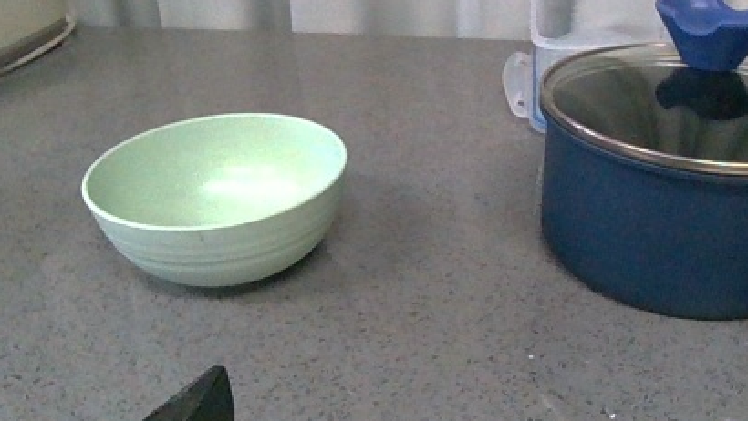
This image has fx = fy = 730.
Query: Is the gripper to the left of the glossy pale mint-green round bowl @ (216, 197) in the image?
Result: No.
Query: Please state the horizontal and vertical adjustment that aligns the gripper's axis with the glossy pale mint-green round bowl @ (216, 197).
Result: 154 millimetres to the left / 135 millimetres down.
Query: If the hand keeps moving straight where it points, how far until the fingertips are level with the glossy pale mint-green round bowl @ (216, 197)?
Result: ~310 millimetres.
